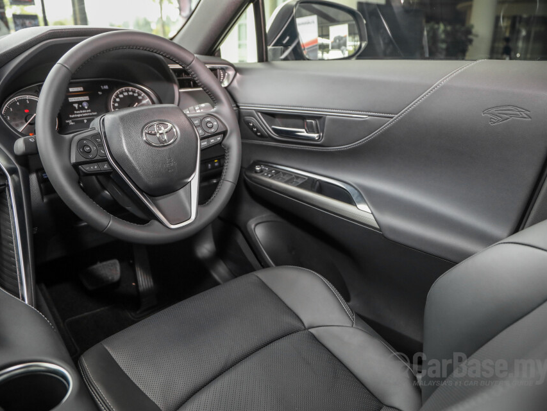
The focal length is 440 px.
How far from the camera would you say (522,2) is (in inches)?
48.3

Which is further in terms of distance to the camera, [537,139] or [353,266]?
[353,266]

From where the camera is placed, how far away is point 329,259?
1494 millimetres

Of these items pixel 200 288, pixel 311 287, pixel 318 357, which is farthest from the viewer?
pixel 200 288

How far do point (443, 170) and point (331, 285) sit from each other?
43 cm

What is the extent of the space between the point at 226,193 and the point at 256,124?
535 millimetres

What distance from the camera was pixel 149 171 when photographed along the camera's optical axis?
104 cm

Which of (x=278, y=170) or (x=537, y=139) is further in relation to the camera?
(x=278, y=170)

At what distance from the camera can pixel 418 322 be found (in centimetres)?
125

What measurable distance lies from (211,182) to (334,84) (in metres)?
0.58

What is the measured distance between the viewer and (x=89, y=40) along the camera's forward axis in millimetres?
979

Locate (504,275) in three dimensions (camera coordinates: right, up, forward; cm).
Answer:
(28, -9, 53)

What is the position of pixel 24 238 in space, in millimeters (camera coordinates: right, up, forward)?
(-572, -76, 1030)

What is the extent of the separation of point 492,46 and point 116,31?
3.35 feet

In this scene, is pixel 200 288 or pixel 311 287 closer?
pixel 311 287

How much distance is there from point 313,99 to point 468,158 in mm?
538

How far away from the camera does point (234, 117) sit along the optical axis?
1225 mm

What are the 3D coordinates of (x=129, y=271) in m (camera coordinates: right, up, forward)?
(-0.56, -0.26, 1.75)

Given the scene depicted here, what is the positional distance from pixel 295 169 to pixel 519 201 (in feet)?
2.36

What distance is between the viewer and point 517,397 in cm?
35

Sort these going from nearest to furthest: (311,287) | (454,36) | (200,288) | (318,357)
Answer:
1. (318,357)
2. (311,287)
3. (454,36)
4. (200,288)

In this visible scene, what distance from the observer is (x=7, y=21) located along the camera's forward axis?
136cm

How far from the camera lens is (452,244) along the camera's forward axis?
1.09 metres
